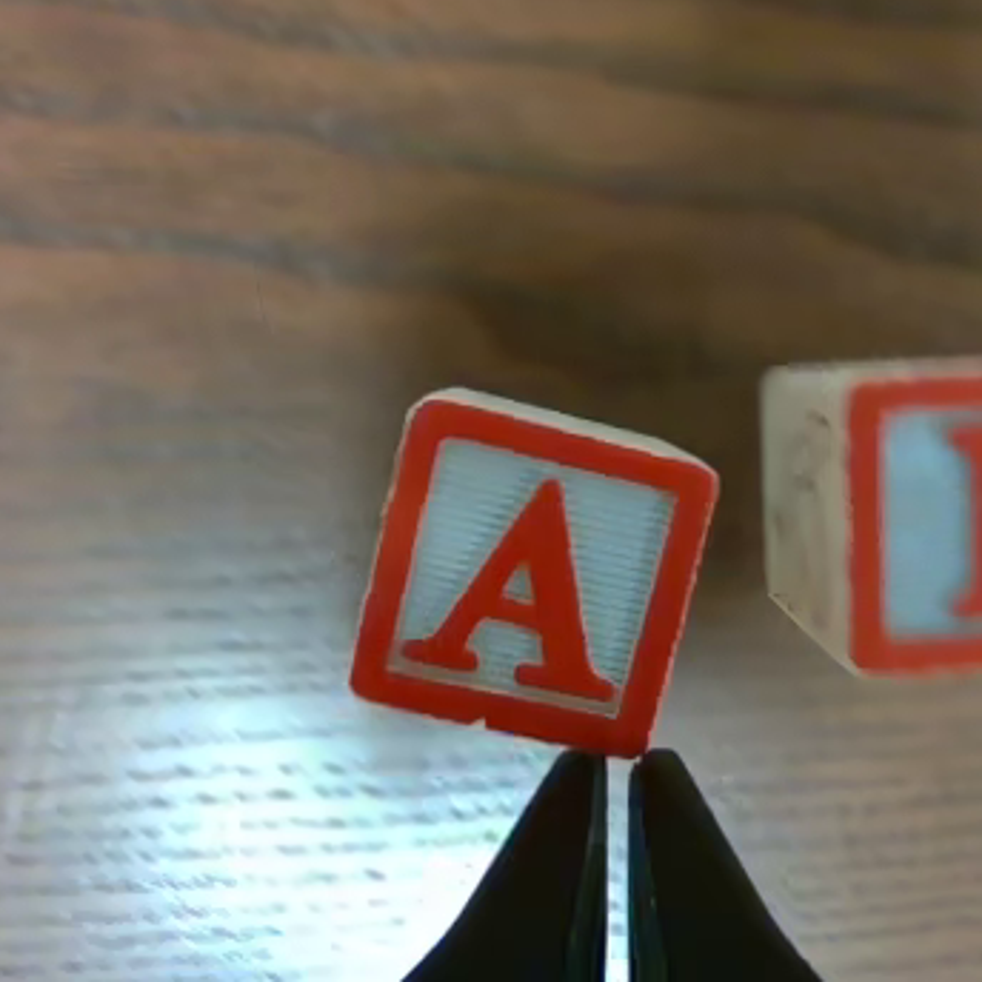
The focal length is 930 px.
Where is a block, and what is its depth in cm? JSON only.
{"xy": [552, 509], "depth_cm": 8.3}
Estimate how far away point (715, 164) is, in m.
0.113
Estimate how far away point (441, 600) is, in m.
0.083
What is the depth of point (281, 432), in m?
0.112
